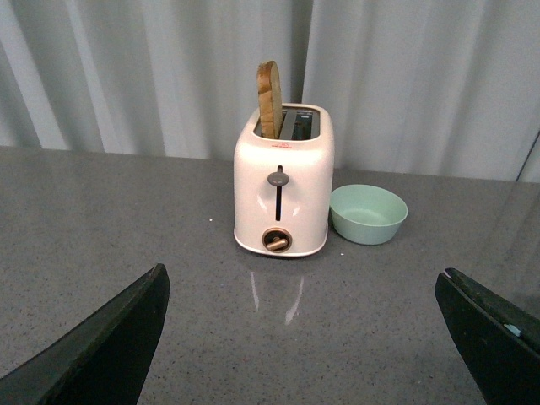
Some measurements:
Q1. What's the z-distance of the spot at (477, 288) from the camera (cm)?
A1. 8.7 cm

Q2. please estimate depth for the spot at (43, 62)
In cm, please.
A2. 68.3 cm

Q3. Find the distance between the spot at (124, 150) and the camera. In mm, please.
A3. 776 mm

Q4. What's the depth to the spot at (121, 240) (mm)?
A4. 507 mm

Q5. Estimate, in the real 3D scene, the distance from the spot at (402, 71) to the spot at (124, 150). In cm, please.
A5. 61.4 cm

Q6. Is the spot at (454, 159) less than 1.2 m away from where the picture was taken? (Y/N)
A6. Y

